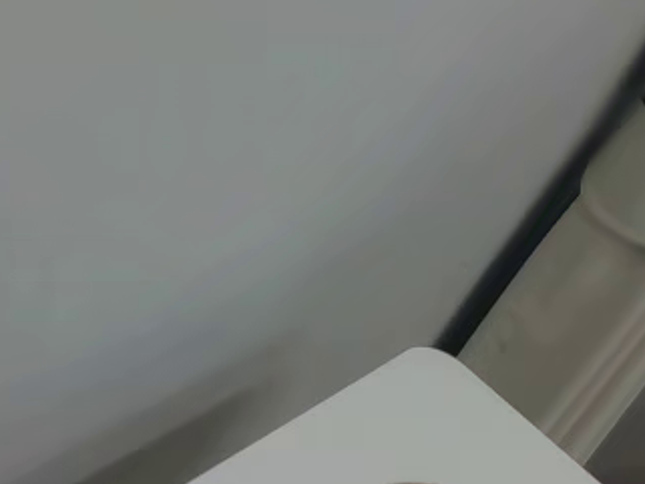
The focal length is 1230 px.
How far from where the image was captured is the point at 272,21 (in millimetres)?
488

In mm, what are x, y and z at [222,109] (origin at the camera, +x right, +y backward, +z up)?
(-41, -508, 55)

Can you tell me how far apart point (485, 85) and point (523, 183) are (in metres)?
0.242

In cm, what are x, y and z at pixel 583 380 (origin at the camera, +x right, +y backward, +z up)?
(24.5, -116.2, -13.1)

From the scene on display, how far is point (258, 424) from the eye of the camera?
2.894 ft

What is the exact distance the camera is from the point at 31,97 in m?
0.403

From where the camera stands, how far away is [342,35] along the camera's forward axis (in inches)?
21.39

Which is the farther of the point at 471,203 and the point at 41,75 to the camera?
the point at 471,203

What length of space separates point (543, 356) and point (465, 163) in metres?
0.403

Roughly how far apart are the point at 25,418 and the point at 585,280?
652mm

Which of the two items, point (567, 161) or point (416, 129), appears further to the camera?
point (567, 161)

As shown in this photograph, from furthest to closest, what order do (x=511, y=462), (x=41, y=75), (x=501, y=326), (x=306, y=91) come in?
(x=501, y=326)
(x=511, y=462)
(x=306, y=91)
(x=41, y=75)

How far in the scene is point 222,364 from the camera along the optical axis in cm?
73.2

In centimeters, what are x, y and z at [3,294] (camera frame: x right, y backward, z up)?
(-12.6, -48.0, -2.1)

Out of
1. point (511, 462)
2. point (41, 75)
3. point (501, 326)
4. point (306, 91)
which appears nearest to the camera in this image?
point (41, 75)

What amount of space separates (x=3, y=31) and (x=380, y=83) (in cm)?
27.2

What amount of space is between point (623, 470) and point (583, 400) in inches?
18.99

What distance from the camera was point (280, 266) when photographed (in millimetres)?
687

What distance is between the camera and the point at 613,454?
5.324 ft

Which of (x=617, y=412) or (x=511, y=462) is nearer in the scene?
(x=511, y=462)

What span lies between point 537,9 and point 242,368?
278 mm

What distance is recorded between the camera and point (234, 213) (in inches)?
23.24

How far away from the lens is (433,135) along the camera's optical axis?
72.5 cm
